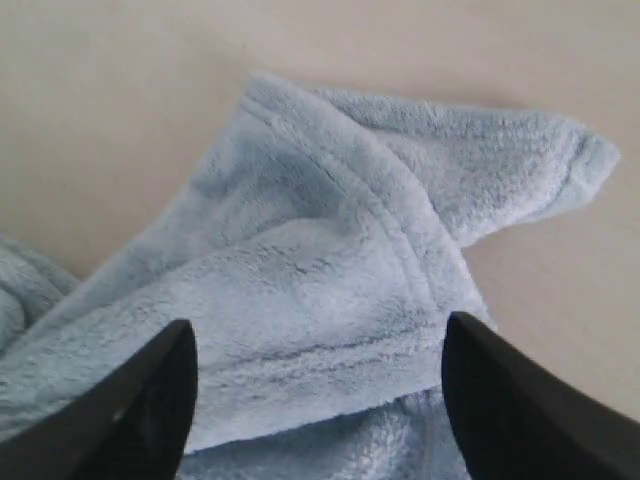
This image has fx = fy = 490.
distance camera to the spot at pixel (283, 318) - 17.8 cm
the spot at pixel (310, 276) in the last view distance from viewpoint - 17.8 cm
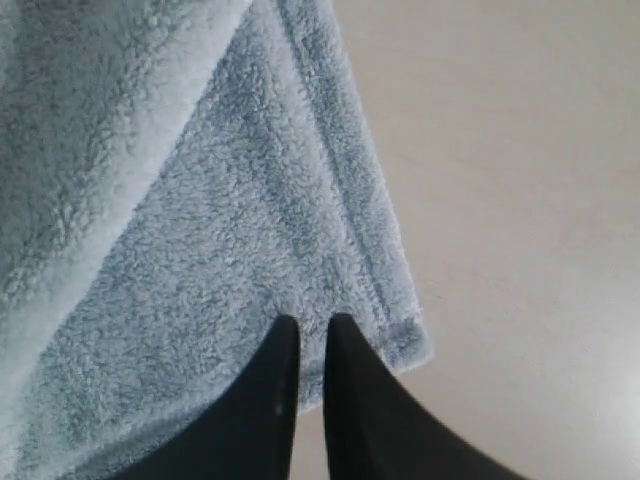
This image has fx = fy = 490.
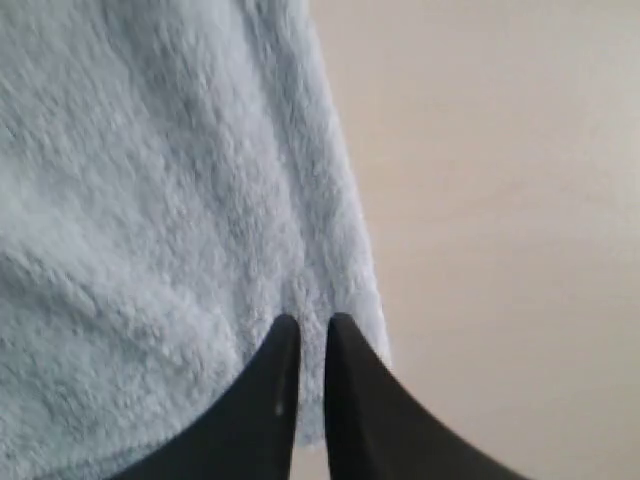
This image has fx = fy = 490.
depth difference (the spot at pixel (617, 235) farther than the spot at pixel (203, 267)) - 3.9 cm
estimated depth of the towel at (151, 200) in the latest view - 14.6 cm
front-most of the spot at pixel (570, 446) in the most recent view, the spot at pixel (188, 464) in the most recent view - the spot at pixel (188, 464) in the most recent view
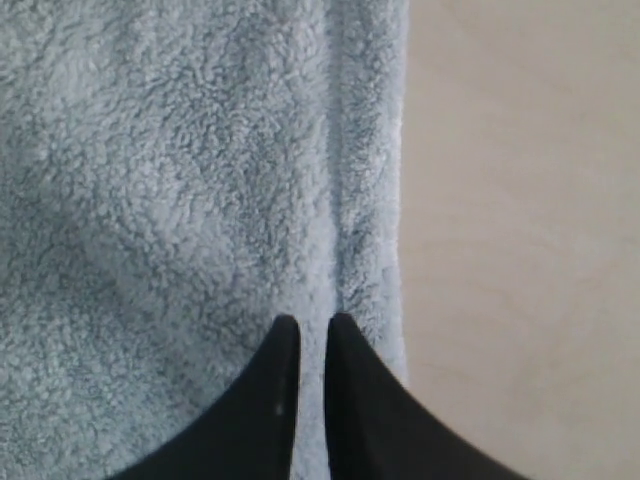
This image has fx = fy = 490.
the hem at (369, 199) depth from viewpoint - 13.6 cm
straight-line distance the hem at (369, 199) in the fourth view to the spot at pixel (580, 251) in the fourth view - 6.8 cm
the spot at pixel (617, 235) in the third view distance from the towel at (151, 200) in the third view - 17.1 cm
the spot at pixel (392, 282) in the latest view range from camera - 14.1 cm
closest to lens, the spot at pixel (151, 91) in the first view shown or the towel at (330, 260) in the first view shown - the towel at (330, 260) in the first view shown
